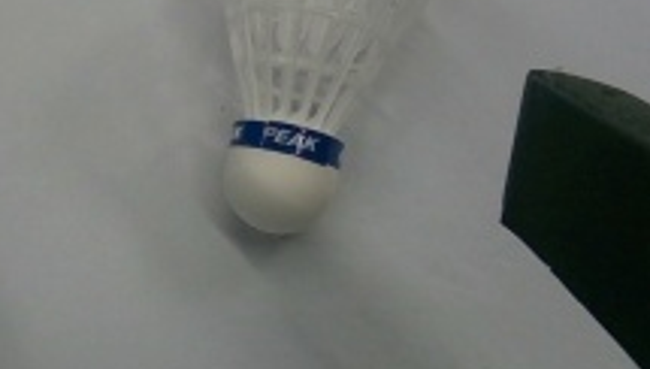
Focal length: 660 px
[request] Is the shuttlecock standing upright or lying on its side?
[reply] Lying on its side
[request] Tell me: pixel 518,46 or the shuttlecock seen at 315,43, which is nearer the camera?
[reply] the shuttlecock seen at 315,43
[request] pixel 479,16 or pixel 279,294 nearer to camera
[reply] pixel 279,294
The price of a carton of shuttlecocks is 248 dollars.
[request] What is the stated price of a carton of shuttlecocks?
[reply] The stated price of a carton of shuttlecocks is 248 dollars.
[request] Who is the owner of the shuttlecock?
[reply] The photo does not show who owns the shuttlecock.
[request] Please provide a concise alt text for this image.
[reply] A shuttlecock with a printed blue band near a dark green object on a pale surface.
